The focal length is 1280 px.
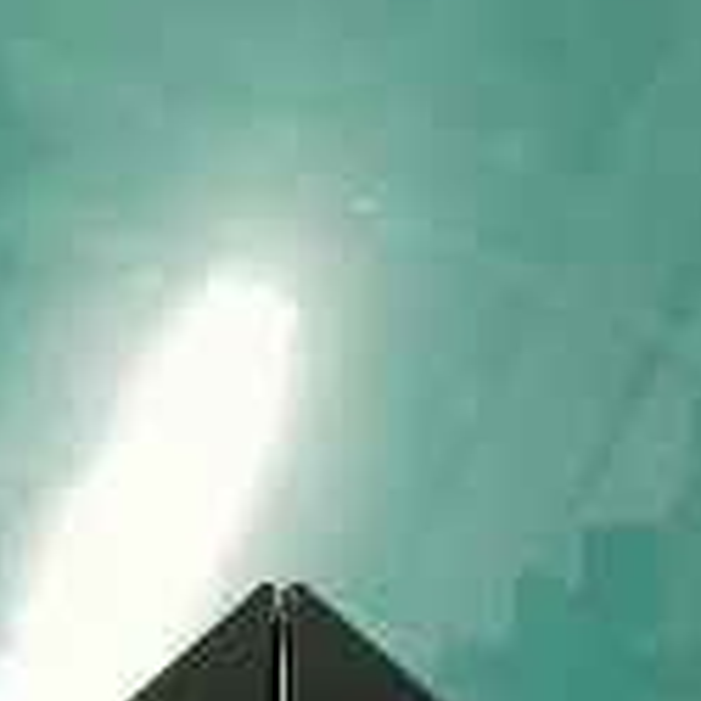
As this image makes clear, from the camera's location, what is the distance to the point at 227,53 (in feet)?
1.27

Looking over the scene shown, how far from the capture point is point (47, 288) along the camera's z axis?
379mm

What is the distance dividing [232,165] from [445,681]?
0.529 ft

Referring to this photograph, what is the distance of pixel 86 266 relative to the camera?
0.38 metres

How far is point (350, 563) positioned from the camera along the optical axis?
36.4cm

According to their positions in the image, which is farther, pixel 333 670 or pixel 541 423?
pixel 541 423

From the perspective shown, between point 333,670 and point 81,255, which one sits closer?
point 333,670

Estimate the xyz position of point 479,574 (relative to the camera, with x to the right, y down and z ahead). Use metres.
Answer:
(0.036, 0.063, 0.362)

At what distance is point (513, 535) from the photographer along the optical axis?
14.31 inches

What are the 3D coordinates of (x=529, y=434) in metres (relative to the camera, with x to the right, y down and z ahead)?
(0.050, 0.024, 0.370)

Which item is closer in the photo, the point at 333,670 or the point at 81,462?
the point at 333,670

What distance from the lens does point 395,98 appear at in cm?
38.2

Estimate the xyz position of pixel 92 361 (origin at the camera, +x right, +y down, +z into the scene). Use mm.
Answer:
(-76, 3, 376)

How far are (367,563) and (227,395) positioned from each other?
6.3 centimetres

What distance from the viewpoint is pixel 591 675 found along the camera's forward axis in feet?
1.19

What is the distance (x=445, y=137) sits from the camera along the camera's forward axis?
379 mm

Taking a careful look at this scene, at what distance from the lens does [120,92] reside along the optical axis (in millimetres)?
386

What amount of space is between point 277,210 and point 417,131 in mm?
46

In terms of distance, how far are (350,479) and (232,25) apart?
0.14 metres

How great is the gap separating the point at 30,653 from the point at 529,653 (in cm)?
14.4
